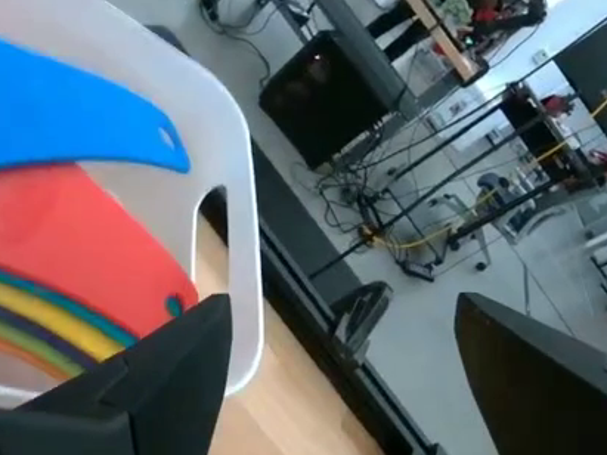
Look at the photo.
farther item, the surface at (42, 16) vs the surface at (200, 442): the surface at (42, 16)
the surface at (42, 16) → the surface at (364, 250) length: 2.26 m
3D distance between the surface at (429, 262) and the surface at (563, 439): 2.83 m
closer one (the surface at (364, 250), the surface at (429, 262)): the surface at (364, 250)
nearest to cam (the surface at (479, 74)|the surface at (563, 439)): the surface at (563, 439)
